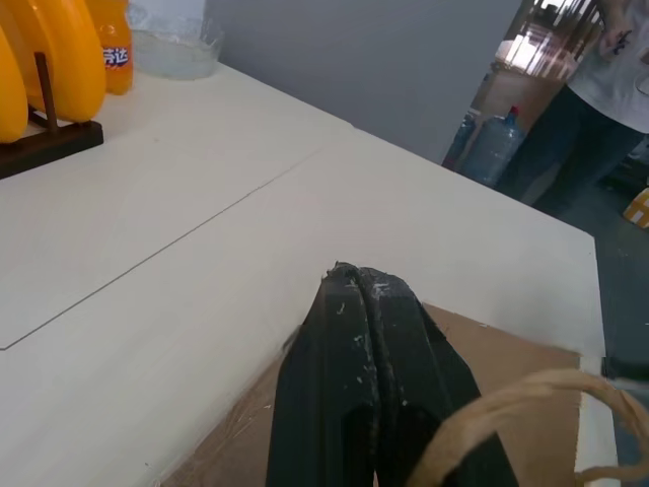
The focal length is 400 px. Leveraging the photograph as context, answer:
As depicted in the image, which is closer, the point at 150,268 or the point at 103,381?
the point at 103,381

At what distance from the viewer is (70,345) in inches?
10.31

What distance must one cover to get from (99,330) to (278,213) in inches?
8.34

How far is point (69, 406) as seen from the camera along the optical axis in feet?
0.767

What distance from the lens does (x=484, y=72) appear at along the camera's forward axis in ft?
2.386

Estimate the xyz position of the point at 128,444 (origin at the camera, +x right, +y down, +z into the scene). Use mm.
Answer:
(-111, 113, 225)

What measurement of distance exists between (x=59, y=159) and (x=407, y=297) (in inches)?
18.42

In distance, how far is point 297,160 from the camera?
0.542m

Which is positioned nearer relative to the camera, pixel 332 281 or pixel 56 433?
pixel 332 281

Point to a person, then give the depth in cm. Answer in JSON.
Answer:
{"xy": [597, 92], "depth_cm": 112.6}

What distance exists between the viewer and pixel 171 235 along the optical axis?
0.368m

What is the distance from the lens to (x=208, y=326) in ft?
0.984

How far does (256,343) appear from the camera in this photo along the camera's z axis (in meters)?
0.298

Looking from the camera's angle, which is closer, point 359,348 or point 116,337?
point 359,348

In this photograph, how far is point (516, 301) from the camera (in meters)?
0.416

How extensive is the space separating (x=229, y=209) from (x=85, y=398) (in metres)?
0.227

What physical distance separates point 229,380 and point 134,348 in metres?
0.069

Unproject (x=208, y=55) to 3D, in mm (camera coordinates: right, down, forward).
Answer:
(-201, -334, 693)
